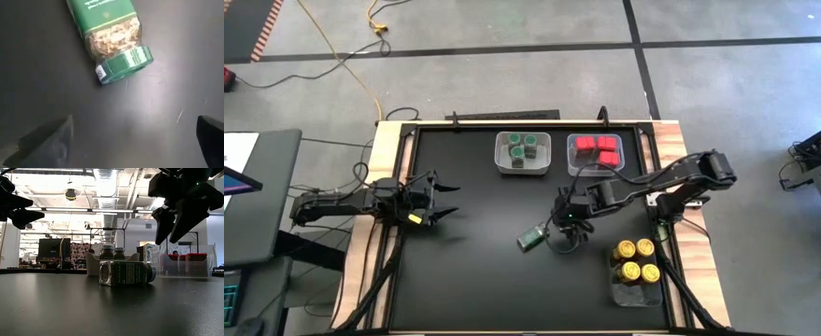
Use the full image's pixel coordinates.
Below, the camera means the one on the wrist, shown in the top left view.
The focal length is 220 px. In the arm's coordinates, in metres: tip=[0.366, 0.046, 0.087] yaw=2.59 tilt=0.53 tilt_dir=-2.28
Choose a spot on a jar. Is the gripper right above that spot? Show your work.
Jar: pixel (102, 19)
Going straight down, the gripper lands at: (119, 122)
Gap right in the picture ≈ -0.018 m
Gap up in the picture ≈ 0.071 m
Picture right, in the arm's axes = (cos(yaw), sin(yaw)) = (cos(2.59), sin(2.59)) = (-0.852, 0.524)
Picture up, in the arm's axes = (-sin(yaw), cos(yaw)) = (-0.524, -0.852)
Move = gap right × picture right + gap up × picture up = -0.018 × (-0.852, 0.524) + 0.071 × (-0.524, -0.852) = (-0.022, -0.070) m
Goal = tip + move = (0.366, 0.046) + (-0.022, -0.070) = (0.344, -0.024) m
Distance to move = √((-0.022)² + (-0.070)²) = 0.073 m
Lined up (within 0.02 m)? 0.073 ≥ 0.02, so no
